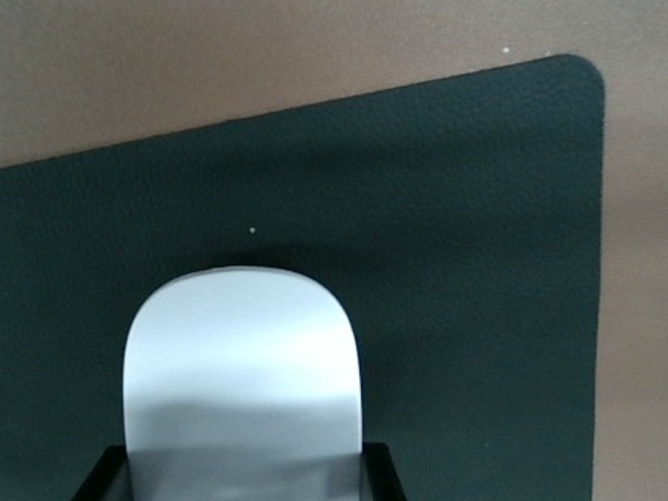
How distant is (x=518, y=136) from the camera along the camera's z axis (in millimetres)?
152

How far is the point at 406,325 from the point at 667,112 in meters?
0.085

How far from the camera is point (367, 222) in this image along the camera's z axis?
159mm

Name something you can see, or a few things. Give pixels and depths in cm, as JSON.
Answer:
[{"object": "mouse", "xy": [240, 424], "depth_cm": 14.8}]

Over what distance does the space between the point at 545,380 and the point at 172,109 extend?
13.5 cm

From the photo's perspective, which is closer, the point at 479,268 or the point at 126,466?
the point at 126,466

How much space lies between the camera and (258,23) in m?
0.135

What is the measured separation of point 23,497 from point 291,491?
0.101 metres

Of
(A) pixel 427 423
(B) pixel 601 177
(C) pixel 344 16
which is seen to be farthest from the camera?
(A) pixel 427 423

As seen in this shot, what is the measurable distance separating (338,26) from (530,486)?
162mm

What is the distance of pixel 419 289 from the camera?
0.554 feet

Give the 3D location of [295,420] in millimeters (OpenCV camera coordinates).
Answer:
(-10, 43, 150)

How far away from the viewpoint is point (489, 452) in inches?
7.78

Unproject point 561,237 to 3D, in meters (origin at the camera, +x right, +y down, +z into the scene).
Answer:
(0.061, -0.004, 0.166)

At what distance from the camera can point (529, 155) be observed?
0.508 feet

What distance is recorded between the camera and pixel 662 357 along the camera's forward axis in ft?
0.612

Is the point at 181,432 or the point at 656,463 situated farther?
the point at 656,463

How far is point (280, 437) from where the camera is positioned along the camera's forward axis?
15.0 cm
